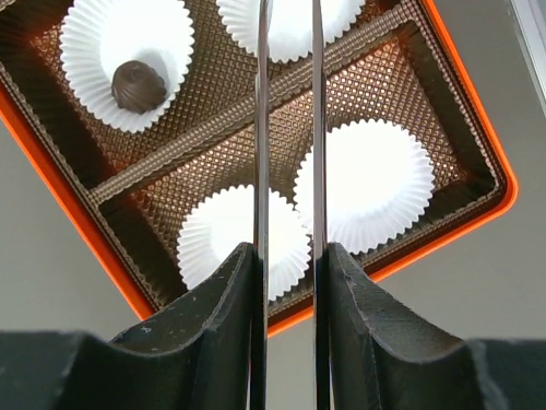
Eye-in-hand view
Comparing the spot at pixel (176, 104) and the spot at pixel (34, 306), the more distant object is the spot at pixel (34, 306).
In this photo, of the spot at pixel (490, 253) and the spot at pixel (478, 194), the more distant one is the spot at pixel (490, 253).
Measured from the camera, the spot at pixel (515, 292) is 266mm away.
